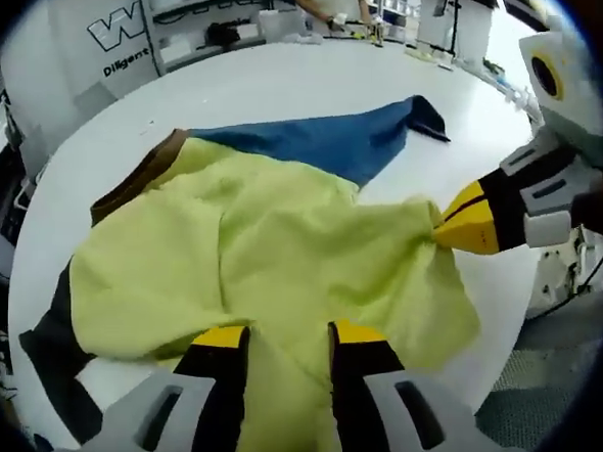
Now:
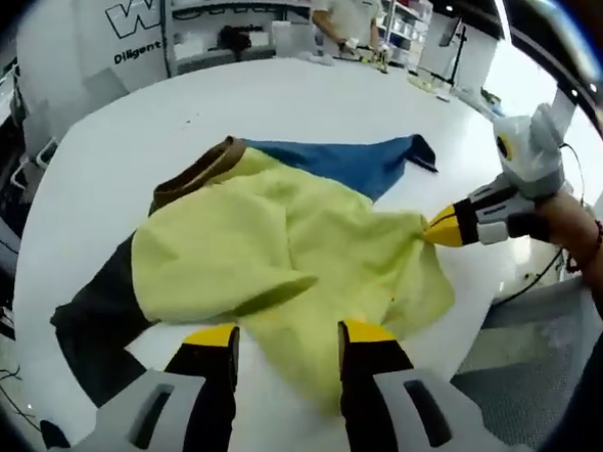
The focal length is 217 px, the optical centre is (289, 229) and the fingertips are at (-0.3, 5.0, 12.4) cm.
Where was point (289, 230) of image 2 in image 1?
[224, 246]
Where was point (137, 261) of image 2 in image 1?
[75, 290]
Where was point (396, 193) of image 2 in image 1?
[392, 174]
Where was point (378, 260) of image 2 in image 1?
[357, 282]
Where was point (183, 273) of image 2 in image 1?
[114, 307]
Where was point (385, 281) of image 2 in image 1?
[372, 312]
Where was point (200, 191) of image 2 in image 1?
[135, 201]
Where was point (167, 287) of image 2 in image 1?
[100, 322]
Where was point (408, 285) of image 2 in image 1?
[408, 315]
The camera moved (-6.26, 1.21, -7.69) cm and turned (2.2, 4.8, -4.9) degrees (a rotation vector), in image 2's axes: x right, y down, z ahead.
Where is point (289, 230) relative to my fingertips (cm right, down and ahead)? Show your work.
Same point in image 1: (224, 246)
Lens distortion: small
Corrected for the turn = (224, 246) rotated by (-2.2, -4.8, 4.9) degrees = (202, 248)
Disparity in x = 202 - 289 = -87 px
Pixels from centre = 202 - 289 = -87 px
Depth = (focal length * move right - pixels from centre * move ahead) / disparity = (217 * (-6.26) - (-87) * (-7.69)) / (-87) = (-1358.42 - 669.03) / (-87) = -2027.45 / (-87) = 23.3 cm
Right of the camera = (x - centre x) * depth / focal length = (289 - 289) * 23.3 / 217 = 0.0 cm
Down from the camera = (y - centre y) * depth / focal length = (230 - 229) * 23.3 / 217 = 0.1 cm
From the fingertips = (right, down, depth) - fingertips = (0.0, 0.1, 23.3) - (-0.3, 5.0, 12.4) = (0.3, -4.9, 10.9) cm
Is that point where the fingertips would close? no
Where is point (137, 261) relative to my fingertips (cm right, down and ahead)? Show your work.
Same point in image 1: (75, 290)
Lens distortion: too large to triangulate
Depth ~ 18.0 cm
Right of the camera ~ -15.4 cm
Down from the camera ~ 3.3 cm
From the fingertips = (right, down, depth) - fingertips = (-15.4, 3.3, 18.0) - (-0.3, 5.0, 12.4) = (-15.1, -1.7, 5.6) cm
Is that point where the fingertips would close? no
